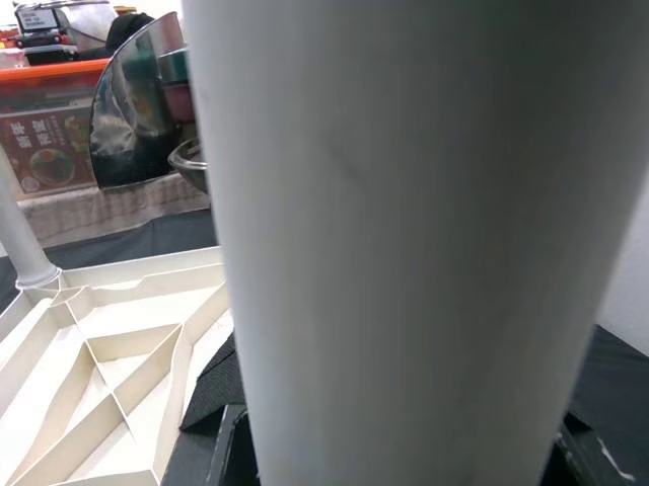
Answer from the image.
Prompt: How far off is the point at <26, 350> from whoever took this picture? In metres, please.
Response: 0.42 metres or so.

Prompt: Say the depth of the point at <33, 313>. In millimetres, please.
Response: Somewhere near 470 millimetres.

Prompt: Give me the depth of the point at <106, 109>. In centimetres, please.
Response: The depth is 88 centimetres.

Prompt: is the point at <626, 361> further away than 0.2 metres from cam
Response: Yes

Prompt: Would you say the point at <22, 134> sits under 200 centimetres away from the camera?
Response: Yes

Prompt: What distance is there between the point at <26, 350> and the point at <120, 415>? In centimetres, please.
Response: roughly 16 centimetres

